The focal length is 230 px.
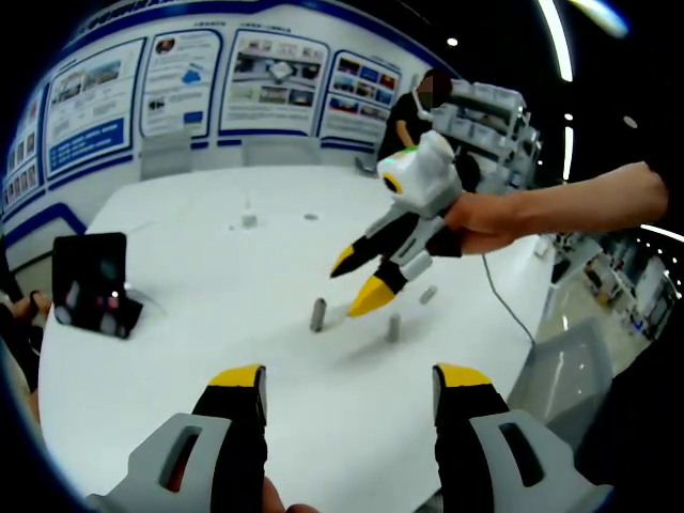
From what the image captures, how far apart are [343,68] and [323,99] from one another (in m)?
0.430

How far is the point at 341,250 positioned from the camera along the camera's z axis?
0.486 m

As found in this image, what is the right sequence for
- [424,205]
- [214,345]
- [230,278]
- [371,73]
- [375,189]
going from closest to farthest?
[424,205] → [214,345] → [230,278] → [375,189] → [371,73]

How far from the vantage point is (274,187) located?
2.402ft

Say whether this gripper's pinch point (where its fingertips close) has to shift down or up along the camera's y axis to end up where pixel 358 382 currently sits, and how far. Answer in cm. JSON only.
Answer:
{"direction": "down", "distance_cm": 8.9}

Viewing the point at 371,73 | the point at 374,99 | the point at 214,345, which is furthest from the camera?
the point at 374,99

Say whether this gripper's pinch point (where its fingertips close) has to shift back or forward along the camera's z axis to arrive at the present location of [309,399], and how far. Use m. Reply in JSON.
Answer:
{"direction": "forward", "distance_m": 0.106}

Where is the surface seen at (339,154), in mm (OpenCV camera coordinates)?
(-74, -1224, 2385)

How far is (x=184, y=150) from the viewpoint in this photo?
4.167 ft

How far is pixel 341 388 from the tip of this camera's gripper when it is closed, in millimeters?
155

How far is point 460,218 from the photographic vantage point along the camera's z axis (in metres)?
0.207

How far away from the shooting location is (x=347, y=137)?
2294mm

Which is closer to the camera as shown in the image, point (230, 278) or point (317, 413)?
point (317, 413)

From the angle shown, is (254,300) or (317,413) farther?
(254,300)

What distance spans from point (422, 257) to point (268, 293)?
242 millimetres

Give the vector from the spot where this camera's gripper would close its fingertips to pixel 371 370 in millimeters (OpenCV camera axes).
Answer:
(30, 82, 153)

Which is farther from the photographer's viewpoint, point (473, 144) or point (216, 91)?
point (473, 144)

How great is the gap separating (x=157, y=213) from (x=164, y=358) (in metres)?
0.469

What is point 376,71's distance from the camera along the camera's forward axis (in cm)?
187.1

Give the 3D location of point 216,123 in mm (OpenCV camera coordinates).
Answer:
(-1119, -1197, 1459)

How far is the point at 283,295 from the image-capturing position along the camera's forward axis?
347 mm

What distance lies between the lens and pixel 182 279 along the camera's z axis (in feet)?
1.029

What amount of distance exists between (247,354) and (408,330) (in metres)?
0.240

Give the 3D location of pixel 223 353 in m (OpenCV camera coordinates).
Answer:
(-0.153, 0.115, 0.239)

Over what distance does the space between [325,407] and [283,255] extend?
293 mm

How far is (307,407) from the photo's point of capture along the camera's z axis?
21.2cm

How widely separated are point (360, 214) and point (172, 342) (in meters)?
0.590
